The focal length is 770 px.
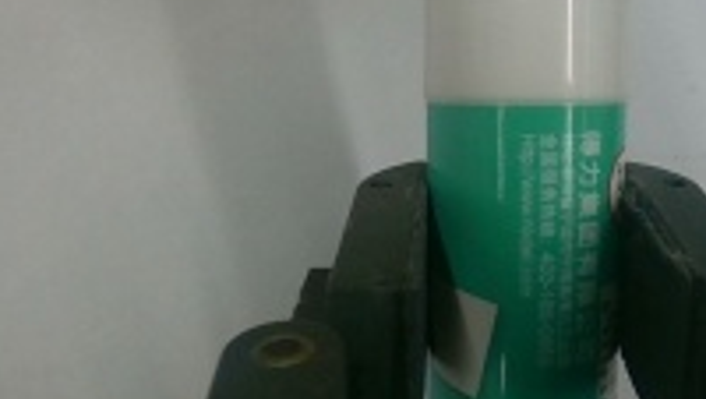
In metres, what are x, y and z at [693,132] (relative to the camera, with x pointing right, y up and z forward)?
(0.076, 0.015, 0.163)

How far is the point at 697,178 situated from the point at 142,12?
121mm

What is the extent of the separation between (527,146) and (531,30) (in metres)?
0.013

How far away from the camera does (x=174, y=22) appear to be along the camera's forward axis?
152mm

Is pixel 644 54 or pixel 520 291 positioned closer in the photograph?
pixel 520 291

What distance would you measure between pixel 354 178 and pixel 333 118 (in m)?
0.013

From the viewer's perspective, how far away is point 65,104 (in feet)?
0.489

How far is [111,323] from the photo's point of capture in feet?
0.483

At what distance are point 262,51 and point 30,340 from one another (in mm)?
68

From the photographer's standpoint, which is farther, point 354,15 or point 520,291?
point 354,15

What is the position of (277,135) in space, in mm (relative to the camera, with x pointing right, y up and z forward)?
(-14, 12, 153)

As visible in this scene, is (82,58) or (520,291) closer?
(520,291)

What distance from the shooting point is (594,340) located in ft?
0.286

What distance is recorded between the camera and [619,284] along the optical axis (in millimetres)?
88

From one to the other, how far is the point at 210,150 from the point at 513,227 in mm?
82

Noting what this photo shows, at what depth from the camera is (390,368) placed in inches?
2.85

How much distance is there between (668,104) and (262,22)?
89mm

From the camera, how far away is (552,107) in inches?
3.18

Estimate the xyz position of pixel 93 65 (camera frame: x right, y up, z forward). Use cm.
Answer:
(-4.8, 2.5, 15.0)

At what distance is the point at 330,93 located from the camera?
155 millimetres

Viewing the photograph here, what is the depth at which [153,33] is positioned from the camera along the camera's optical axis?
15.2 centimetres
